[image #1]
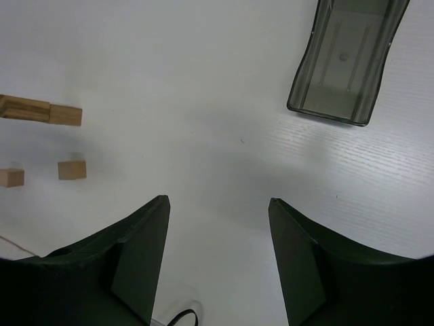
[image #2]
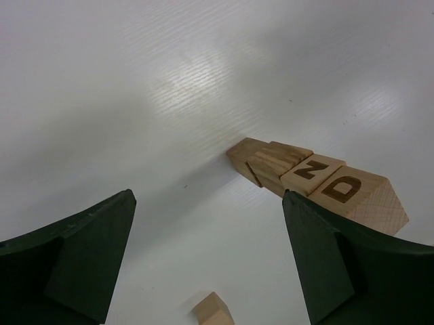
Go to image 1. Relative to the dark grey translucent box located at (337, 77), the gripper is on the left.
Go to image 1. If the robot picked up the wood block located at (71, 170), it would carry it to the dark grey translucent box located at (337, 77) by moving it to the right in the frame.
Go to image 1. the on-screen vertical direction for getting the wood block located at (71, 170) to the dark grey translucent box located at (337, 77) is up
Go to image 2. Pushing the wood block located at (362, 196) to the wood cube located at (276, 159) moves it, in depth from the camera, farther
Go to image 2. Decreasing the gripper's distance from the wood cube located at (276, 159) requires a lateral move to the right.
